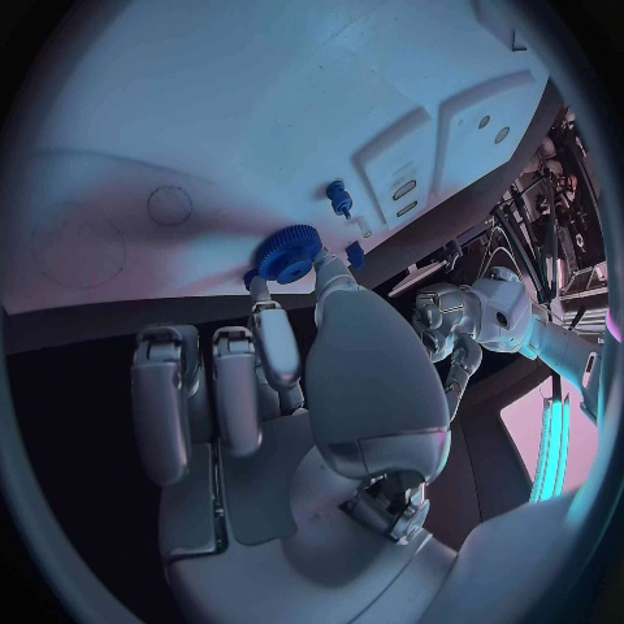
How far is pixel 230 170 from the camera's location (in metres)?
0.067

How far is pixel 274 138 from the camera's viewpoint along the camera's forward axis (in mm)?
63

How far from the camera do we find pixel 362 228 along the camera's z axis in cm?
15.3

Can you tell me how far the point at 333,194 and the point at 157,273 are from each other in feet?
0.427

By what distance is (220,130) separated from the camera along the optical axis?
4.9 centimetres

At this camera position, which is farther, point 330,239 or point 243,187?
point 330,239

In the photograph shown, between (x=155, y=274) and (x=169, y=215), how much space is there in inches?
2.04

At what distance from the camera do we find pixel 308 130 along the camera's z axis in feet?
0.214

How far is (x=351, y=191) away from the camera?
0.117 m

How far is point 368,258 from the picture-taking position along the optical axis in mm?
283

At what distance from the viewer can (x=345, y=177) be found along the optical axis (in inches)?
4.04

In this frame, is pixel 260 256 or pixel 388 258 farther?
pixel 388 258

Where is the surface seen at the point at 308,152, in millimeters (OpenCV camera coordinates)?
(1, -66, 77)

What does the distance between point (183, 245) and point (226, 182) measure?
4.6cm

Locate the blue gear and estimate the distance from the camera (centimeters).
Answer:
(289, 251), 13.6 centimeters

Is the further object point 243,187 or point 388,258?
point 388,258

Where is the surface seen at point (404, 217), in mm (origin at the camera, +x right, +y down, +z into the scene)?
(110, -85, 169)
